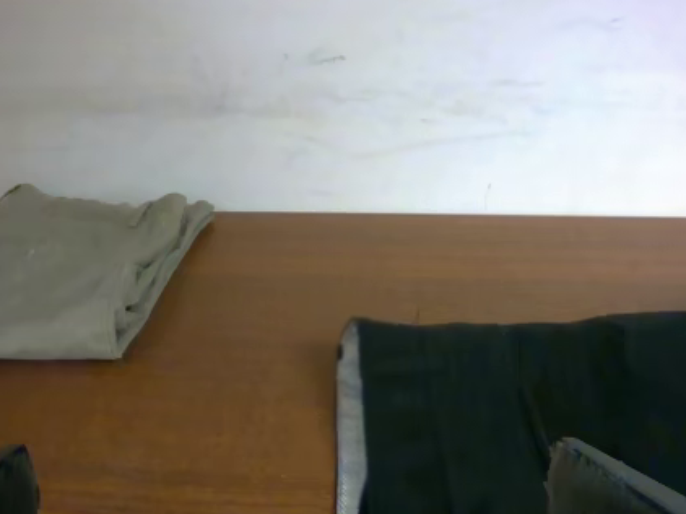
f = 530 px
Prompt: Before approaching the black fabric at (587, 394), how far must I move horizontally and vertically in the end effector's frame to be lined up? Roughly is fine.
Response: 19 centimetres to the right, 15 centimetres down.

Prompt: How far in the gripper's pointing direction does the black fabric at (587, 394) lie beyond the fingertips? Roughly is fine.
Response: 21 centimetres.

